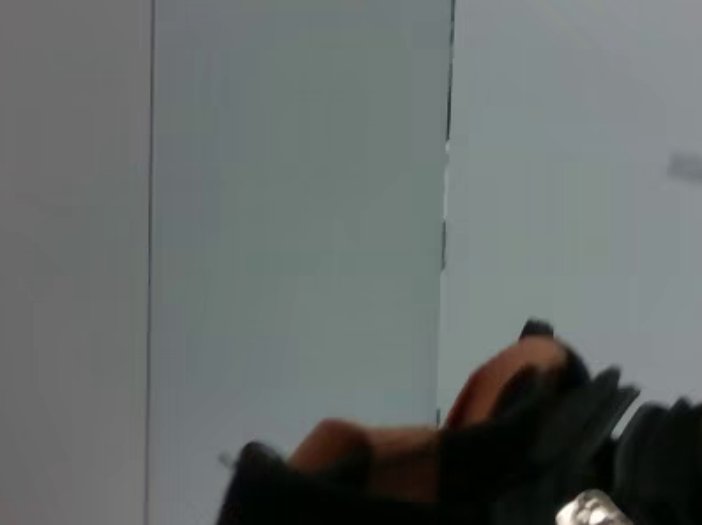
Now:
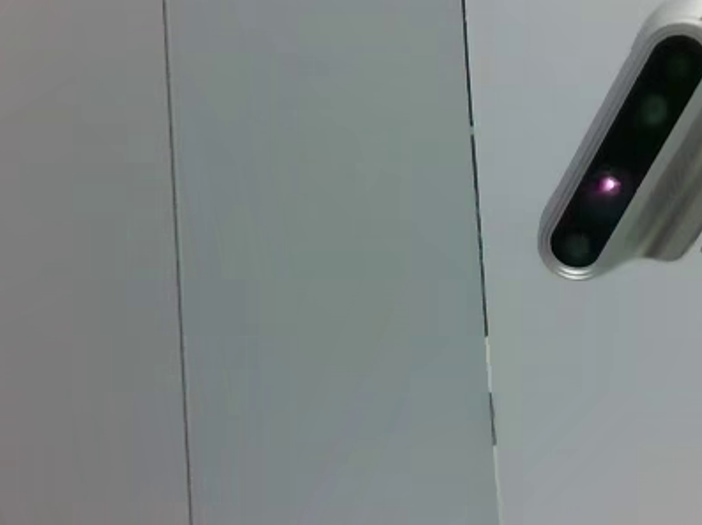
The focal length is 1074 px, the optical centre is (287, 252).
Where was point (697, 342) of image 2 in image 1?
[646, 183]
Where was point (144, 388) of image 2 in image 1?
[113, 166]
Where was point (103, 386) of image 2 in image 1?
[74, 158]
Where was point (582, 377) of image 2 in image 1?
[533, 210]
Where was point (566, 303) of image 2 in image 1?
[527, 137]
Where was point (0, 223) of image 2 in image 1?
out of view
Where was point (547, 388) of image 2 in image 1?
[498, 218]
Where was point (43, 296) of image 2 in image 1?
[20, 62]
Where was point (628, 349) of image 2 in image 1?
[580, 186]
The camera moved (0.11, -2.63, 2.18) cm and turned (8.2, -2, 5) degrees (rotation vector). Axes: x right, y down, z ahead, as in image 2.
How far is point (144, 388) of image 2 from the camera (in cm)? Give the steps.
In image 1: (113, 166)
Lens distortion: small
Without the rotation = (113, 166) rotated by (-8.2, 2, -5) degrees = (151, 334)
Shift in y = 334 - 388 = -54 px
Pixels from centre = 334 - 252 = 82 px
Depth = (focal length × move down - pixels from centre × move ahead) / shift = (1074 × (-2.63) - 82 × 2.18) / (-54) = (-2824.62 - 178.76) / (-54) = -3003.38 / (-54) = 55.6 cm
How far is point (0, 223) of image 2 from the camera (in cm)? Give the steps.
In image 1: out of view, so can't triangulate
Depth ≈ 49.6 cm
